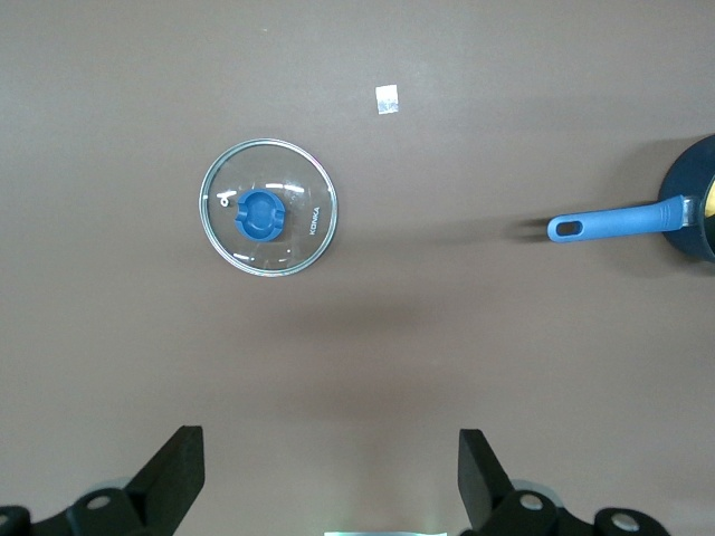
The distance between the lens and the blue knob is 49.1 cm.
To fit around the blue knob, the fingers should spread 5.1 cm.
The depth at the pot handle is 45.8 cm.
